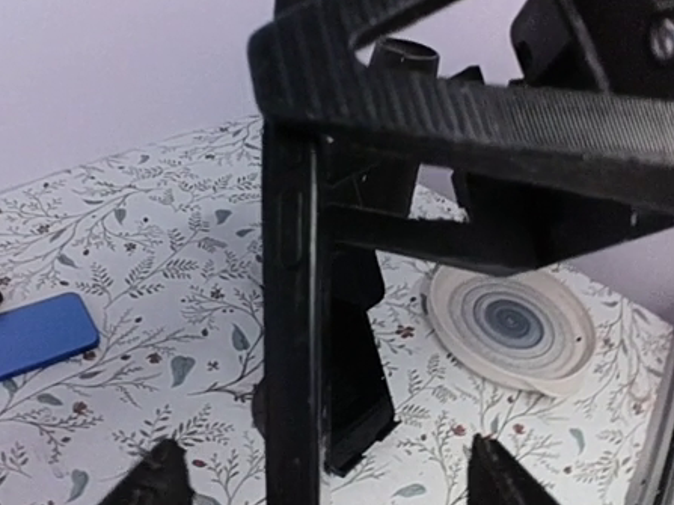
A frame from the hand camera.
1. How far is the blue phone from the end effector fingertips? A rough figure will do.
382 mm
